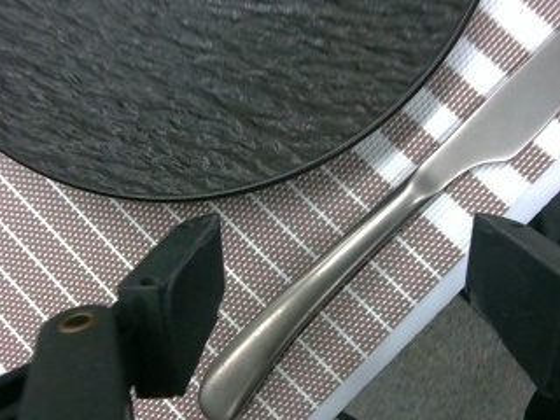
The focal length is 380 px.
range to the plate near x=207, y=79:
131mm
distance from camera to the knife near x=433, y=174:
127mm
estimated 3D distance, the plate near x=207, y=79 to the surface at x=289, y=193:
48mm
